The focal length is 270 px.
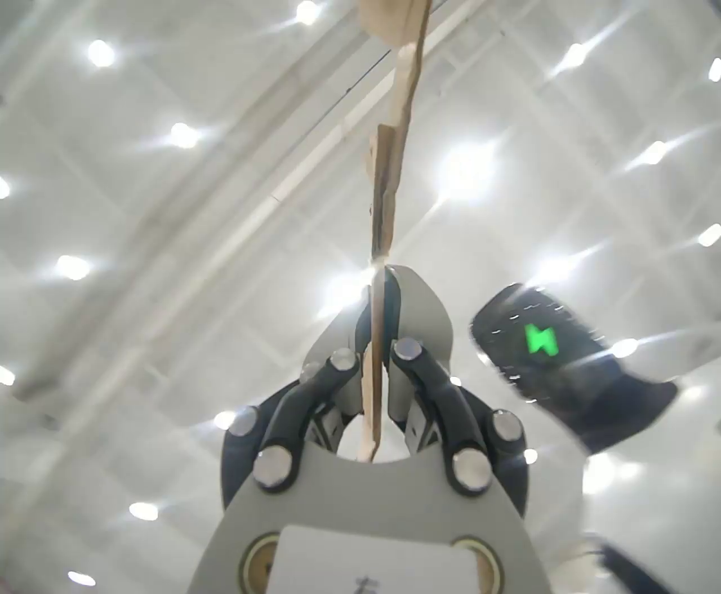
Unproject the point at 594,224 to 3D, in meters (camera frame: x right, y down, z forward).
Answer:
(2.669, -0.692, 3.193)

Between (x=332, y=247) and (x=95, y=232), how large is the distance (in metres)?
2.820

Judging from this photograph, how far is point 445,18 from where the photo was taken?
3338mm

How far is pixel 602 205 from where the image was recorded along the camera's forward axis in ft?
10.354

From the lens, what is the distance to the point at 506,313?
44.7 cm

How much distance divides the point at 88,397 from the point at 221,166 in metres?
3.545

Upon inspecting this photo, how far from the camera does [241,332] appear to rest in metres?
3.655

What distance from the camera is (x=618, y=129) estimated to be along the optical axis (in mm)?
3050

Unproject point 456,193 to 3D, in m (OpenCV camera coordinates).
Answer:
(1.149, -1.199, 3.628)

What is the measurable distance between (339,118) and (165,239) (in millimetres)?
2724

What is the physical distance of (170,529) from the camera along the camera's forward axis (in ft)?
11.919

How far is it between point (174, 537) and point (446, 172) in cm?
676.2

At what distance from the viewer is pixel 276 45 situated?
3.085 m

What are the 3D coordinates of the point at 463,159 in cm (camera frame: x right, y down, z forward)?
(122.8, -163.2, 357.0)

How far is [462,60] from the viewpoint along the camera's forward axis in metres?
3.466

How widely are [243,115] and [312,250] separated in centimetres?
185.6

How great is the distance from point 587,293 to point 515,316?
3692 millimetres

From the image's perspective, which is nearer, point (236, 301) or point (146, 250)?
point (146, 250)

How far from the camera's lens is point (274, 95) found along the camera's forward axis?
10.682 feet

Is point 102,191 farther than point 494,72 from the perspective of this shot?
No
